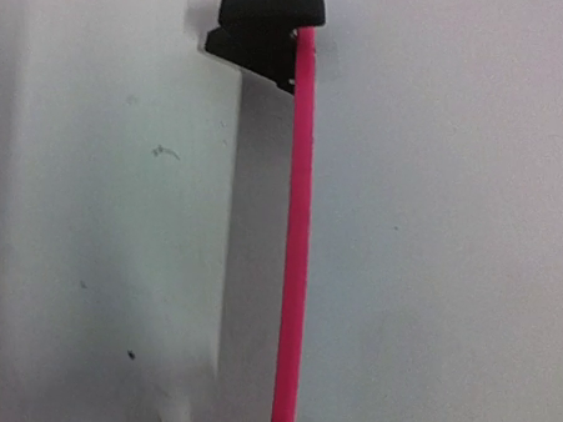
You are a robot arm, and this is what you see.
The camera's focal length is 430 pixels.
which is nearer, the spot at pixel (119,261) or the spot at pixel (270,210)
The spot at pixel (119,261)

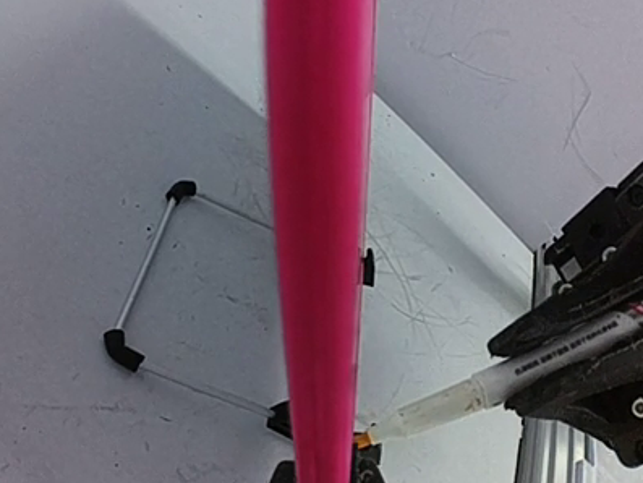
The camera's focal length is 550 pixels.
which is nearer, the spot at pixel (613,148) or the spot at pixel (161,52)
The spot at pixel (161,52)

